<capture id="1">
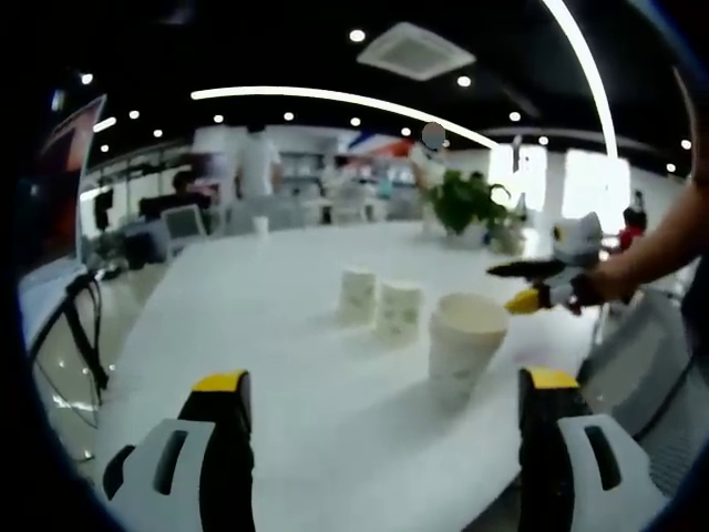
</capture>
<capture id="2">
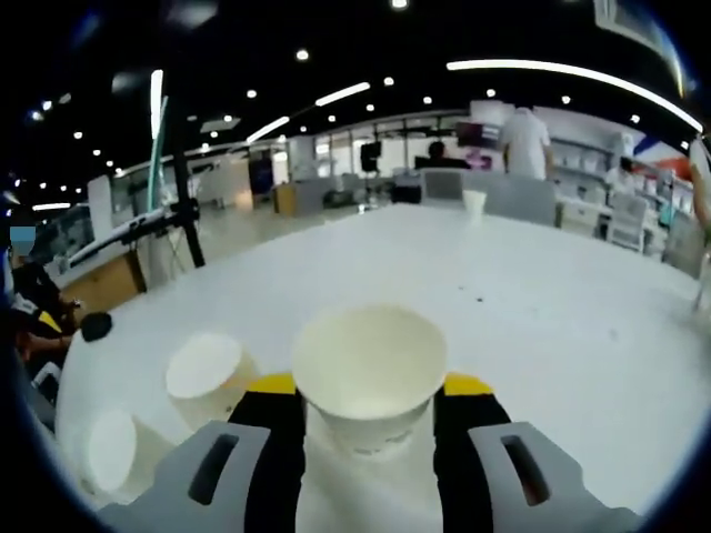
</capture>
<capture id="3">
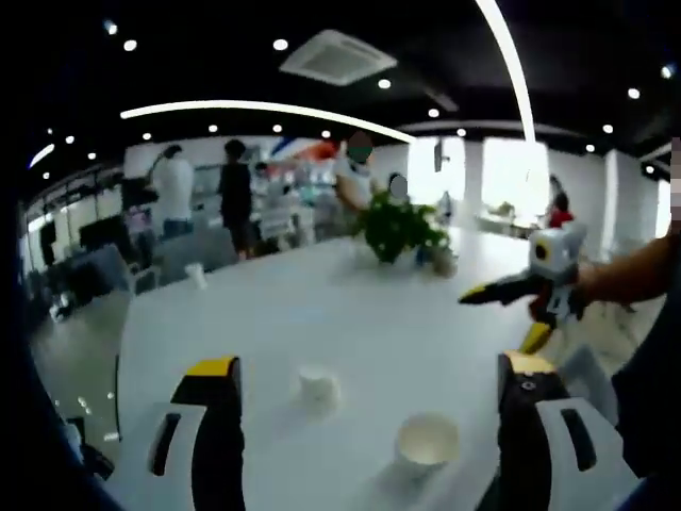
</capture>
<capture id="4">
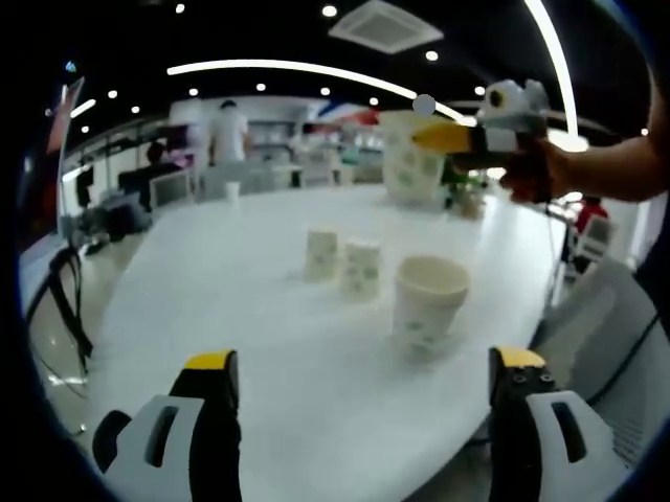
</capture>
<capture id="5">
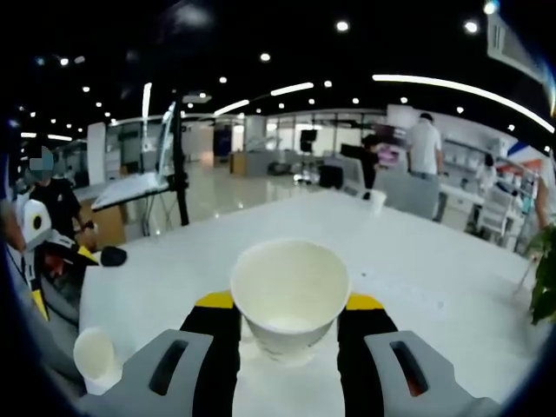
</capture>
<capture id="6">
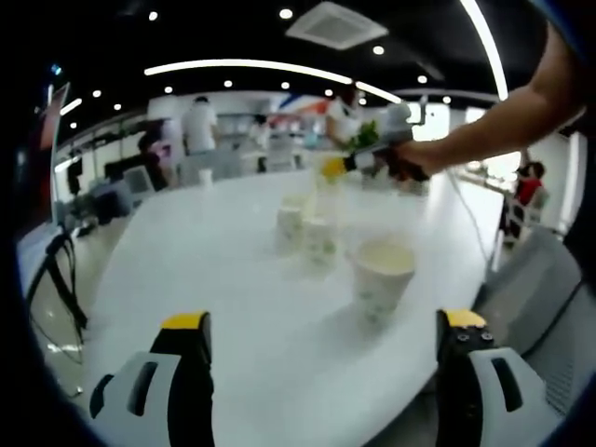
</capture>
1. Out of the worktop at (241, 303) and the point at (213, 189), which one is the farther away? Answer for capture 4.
The point at (213, 189).
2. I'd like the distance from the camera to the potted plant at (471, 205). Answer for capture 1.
80.0 cm.
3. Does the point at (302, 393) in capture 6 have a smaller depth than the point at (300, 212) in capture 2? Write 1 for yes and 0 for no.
1
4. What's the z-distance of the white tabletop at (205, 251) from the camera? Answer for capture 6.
36.2 cm.
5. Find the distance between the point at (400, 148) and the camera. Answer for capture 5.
239.2 cm.
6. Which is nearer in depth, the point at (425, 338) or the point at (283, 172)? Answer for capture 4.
The point at (425, 338).
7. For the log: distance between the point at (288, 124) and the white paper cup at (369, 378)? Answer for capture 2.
647.6 cm.
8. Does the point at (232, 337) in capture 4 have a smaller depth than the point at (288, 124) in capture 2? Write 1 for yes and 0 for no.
1
